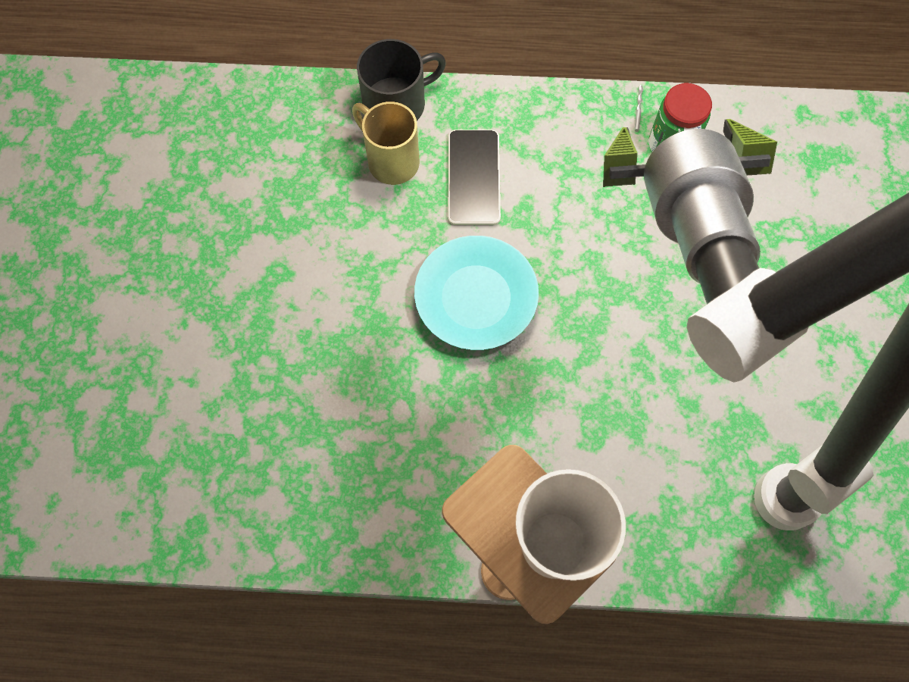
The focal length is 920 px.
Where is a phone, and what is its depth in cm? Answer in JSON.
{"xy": [473, 177], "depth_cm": 122.7}
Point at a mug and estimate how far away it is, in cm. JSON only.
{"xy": [389, 132], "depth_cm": 123.2}
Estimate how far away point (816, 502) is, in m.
0.945
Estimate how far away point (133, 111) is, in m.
1.272
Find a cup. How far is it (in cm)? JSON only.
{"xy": [570, 525], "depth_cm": 76.6}
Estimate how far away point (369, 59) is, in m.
1.229
